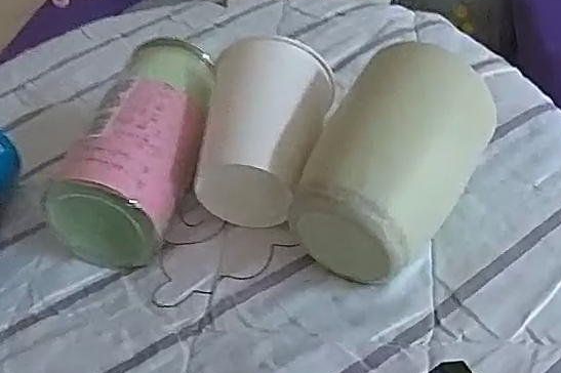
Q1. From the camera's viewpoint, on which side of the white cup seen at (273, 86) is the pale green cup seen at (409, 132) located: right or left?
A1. right

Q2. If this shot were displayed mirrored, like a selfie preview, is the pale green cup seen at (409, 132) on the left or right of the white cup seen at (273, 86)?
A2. left

